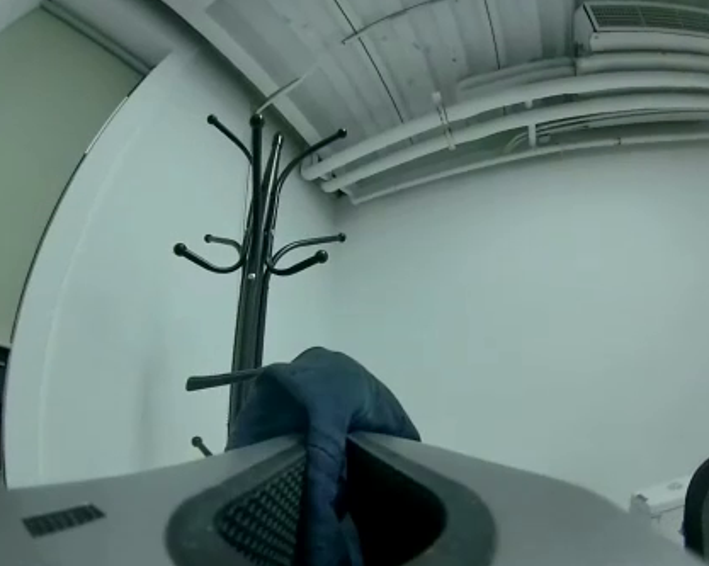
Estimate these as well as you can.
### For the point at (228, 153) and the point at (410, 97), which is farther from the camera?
The point at (410, 97)

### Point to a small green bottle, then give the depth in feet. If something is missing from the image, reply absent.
absent

